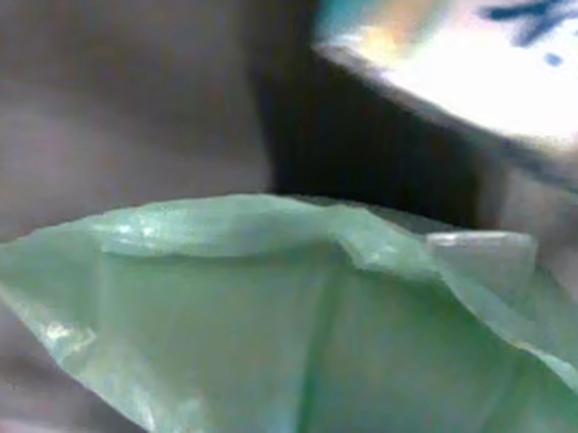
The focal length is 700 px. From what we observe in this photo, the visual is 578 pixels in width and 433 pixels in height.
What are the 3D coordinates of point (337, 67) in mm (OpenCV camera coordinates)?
(8, -24, 112)

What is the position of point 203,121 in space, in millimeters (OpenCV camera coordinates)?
(-14, -16, 120)

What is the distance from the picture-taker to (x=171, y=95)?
0.118 meters

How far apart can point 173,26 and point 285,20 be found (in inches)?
0.70

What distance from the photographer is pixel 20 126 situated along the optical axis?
12.4 centimetres

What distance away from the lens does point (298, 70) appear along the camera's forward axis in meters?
0.113

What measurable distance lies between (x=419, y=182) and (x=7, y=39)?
2.82 inches

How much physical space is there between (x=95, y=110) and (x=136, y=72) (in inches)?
0.41

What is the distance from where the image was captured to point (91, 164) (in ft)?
0.417

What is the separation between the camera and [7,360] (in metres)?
0.154

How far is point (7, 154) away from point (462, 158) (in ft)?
0.260

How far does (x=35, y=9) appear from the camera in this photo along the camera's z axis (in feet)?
0.371

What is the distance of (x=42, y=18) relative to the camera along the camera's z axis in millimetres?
114

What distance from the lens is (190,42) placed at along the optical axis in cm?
11.3

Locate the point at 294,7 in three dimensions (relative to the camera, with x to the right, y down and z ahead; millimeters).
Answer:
(1, -32, 108)

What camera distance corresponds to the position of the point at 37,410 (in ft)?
0.529
